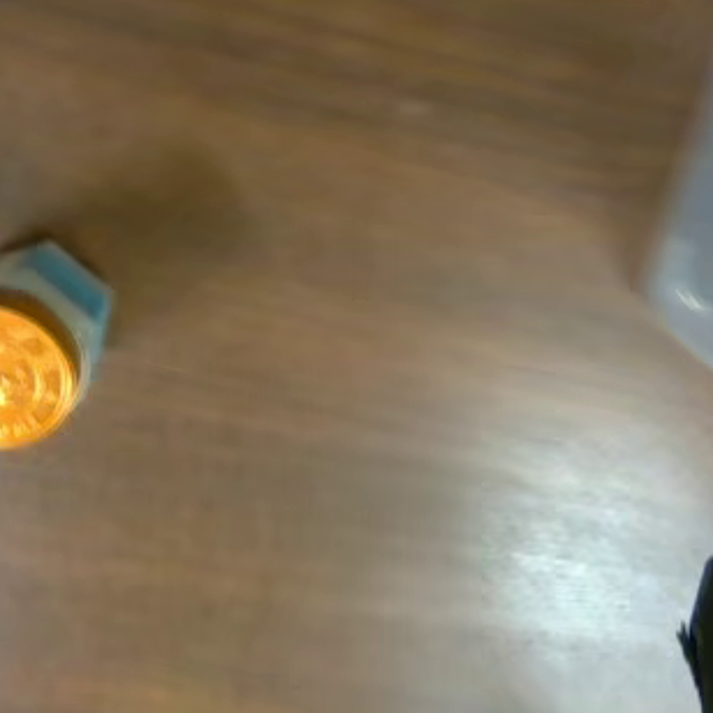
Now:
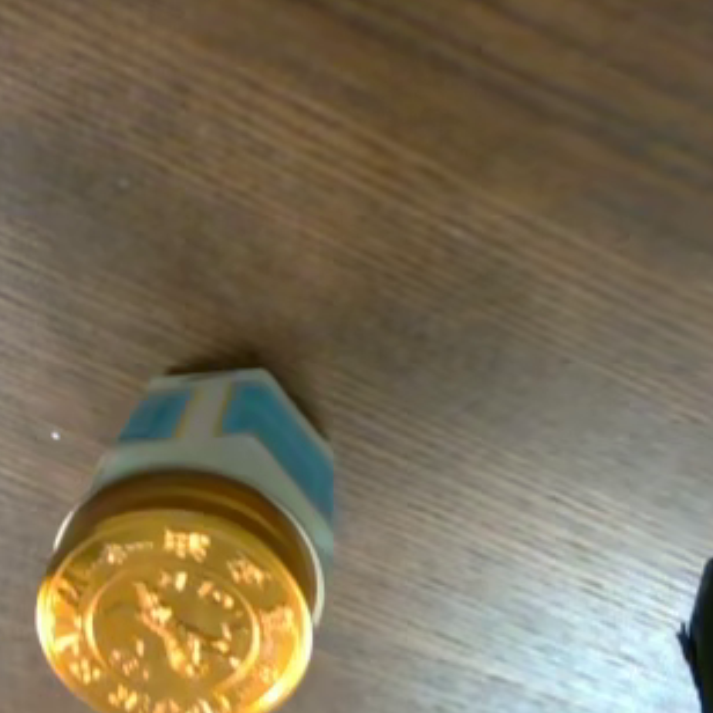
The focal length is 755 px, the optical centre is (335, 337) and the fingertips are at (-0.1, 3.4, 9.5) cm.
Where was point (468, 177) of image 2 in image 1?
[151, 92]
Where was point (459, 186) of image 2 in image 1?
[146, 99]
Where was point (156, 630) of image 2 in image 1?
out of view
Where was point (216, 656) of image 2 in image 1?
[18, 391]
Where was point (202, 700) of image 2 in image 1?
[20, 422]
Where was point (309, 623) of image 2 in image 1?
[70, 369]
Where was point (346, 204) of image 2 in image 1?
[76, 124]
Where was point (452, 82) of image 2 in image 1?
[124, 34]
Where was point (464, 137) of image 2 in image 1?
[141, 68]
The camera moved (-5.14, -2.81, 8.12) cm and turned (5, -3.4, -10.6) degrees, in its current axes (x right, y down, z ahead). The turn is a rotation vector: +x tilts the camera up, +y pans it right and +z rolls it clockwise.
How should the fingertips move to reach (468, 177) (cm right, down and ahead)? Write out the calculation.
Same point in image 1: (151, 92)
Lens distortion: small
Corrected for the turn = (151, 92) rotated by (-5, 3.4, 10.6) degrees = (242, 141)
Shift in x = 242 - 468 = -226 px
Pixels from centre = 242 - 335 = -93 px
Depth = (focal length · move right - pixels from centre · move ahead) / shift = (755 · (-5.14) - (-93) · 8.12) / (-226) = (-3880.7 - (-755.16)) / (-226) = -3125.54 / (-226) = 13.8 cm
Right of the camera = (x - centre x) · depth / focal length = (468 - 335) · 13.8 / 755 = 2.4 cm
Down from the camera = (y - centre y) · depth / focal length = (177 - 337) · 13.8 / 755 = -2.9 cm
Offset = (right, down, depth) - fingertips = (2.4, -2.9, 13.8) - (-0.1, 3.4, 9.5) = (2.5, -6.3, 4.3) cm
Is that point where the fingertips would close? no
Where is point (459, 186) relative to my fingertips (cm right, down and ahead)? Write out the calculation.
Same point in image 1: (146, 99)
Lens distortion: small
Corrected for the turn = (146, 99) rotated by (-5, 3.4, 10.6) degrees = (236, 146)
Shift in x = 236 - 459 = -223 px
Pixels from centre = 236 - 335 = -99 px
Depth = (focal length · move right - pixels from centre · move ahead) / shift = (755 · (-5.14) - (-99) · 8.12) / (-223) = (-3880.7 - (-803.88)) / (-223) = -3076.82 / (-223) = 13.8 cm
Right of the camera = (x - centre x) · depth / focal length = (459 - 335) · 13.8 / 755 = 2.3 cm
Down from the camera = (y - centre y) · depth / focal length = (186 - 337) · 13.8 / 755 = -2.8 cm
Offset = (right, down, depth) - fingertips = (2.3, -2.8, 13.8) - (-0.1, 3.4, 9.5) = (2.4, -6.2, 4.3) cm
Is that point where the fingertips would close? no
